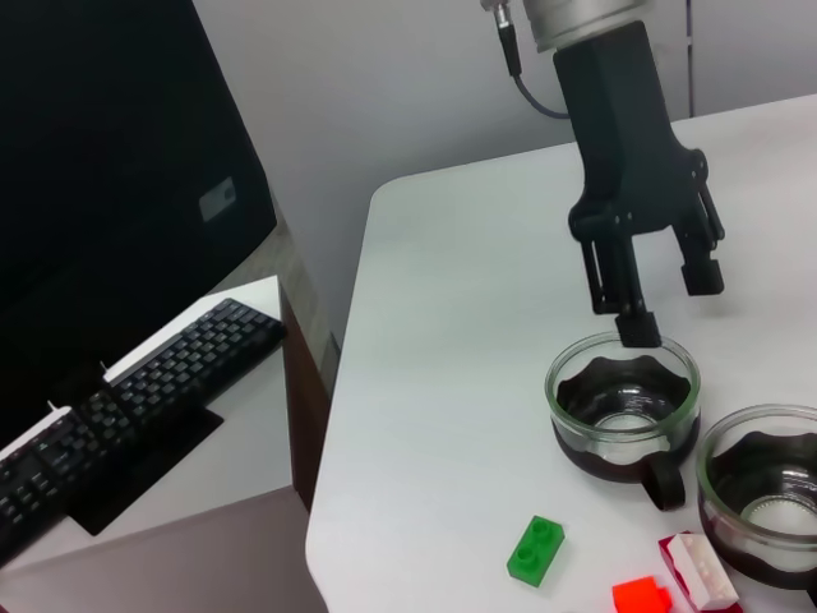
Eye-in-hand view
Question: length the green block at (536, 548) please
A: 0.020 m
B: 0.032 m
C: 0.013 m
D: 0.008 m
Answer: B: 0.032 m

Question: What's the minimum gripper opening that fits around the green block at (536, 548)?
Answer: 0.017 m

Question: How far does the keyboard at (142, 396) lie from the point of view of this shot?
A: 1.405 m
B: 0.836 m
Answer: B: 0.836 m

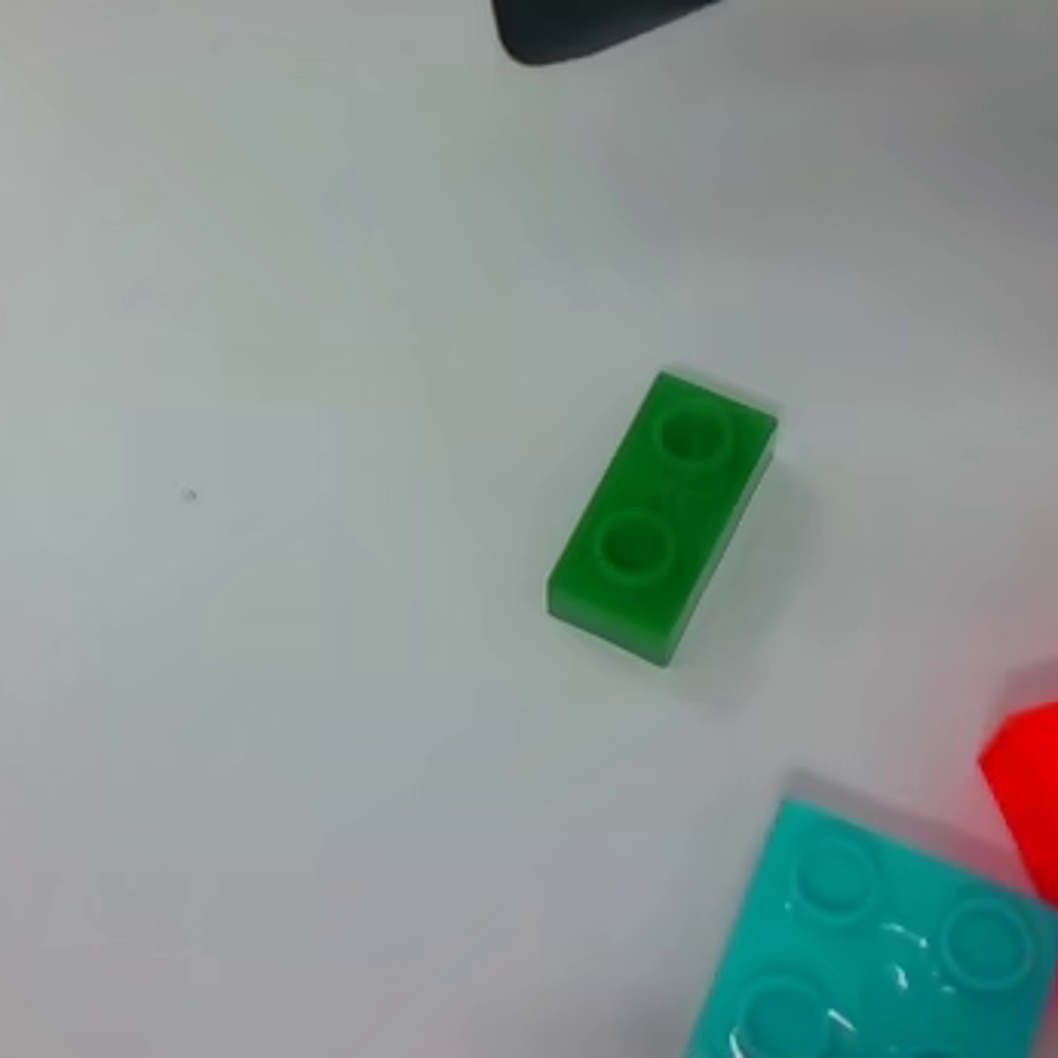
Question: length the flat green block at (663, 513) please
A: 0.033 m
B: 0.071 m
C: 0.016 m
Answer: A: 0.033 m

Question: What's the minimum gripper opening that fits around the flat green block at (663, 513)?
Answer: 0.016 m

Question: How far does the flat green block at (663, 513) lie from the point of view of this shot?
A: 0.534 m
B: 0.840 m
C: 0.339 m
D: 0.216 m
Answer: D: 0.216 m

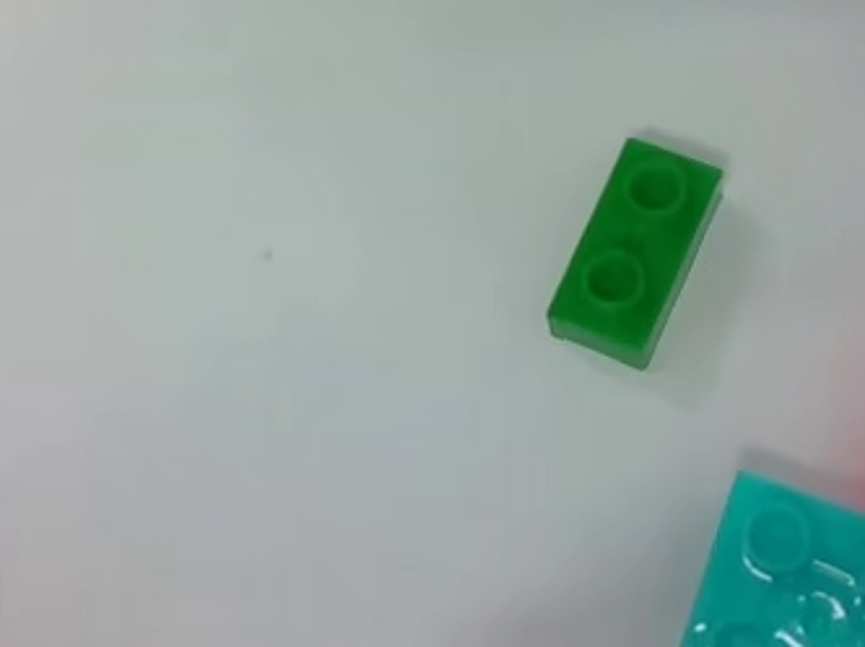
Question: How far does the green block at (629, 250) lie from the point of view of this shot?
A: 0.331 m
B: 0.164 m
C: 0.233 m
D: 0.470 m
Answer: C: 0.233 m

